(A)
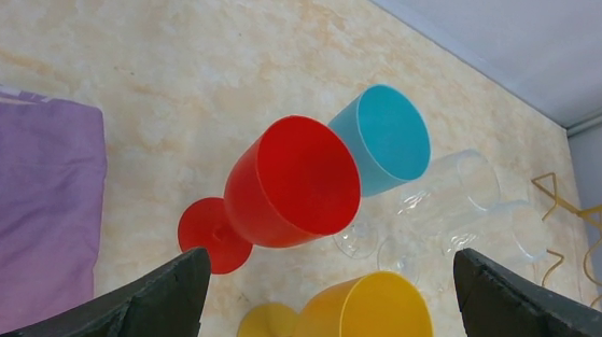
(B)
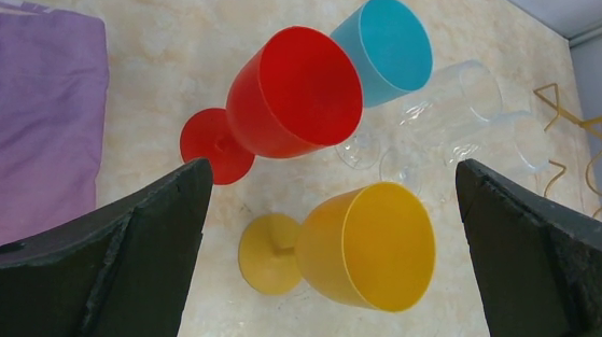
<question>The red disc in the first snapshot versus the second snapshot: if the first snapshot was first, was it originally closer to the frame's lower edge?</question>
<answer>yes</answer>
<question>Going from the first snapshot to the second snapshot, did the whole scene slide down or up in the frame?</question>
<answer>up</answer>
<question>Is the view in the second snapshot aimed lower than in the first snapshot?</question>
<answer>yes</answer>
